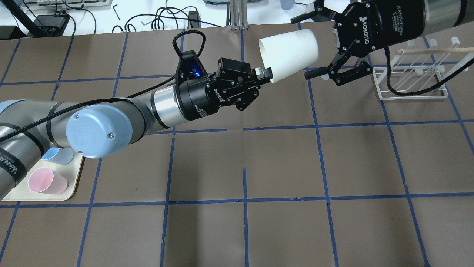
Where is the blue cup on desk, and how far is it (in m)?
(286, 5), 1.178 m
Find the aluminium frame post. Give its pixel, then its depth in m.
(239, 8), 0.972 m
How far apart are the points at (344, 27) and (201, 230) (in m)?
0.630
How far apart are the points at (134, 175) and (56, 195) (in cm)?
24.8
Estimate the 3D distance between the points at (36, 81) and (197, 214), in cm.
85.4
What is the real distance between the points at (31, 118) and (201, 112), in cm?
25.7
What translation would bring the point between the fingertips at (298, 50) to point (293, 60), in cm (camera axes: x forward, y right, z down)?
-1.9, -1.3, 2.3
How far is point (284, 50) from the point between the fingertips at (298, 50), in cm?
3.9
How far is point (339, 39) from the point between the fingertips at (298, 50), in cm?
6.4
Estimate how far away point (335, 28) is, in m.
0.402
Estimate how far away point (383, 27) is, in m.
0.366
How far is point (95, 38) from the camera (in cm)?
110.4
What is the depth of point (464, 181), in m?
0.774
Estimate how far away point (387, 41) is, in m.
0.381
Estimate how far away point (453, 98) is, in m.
0.891
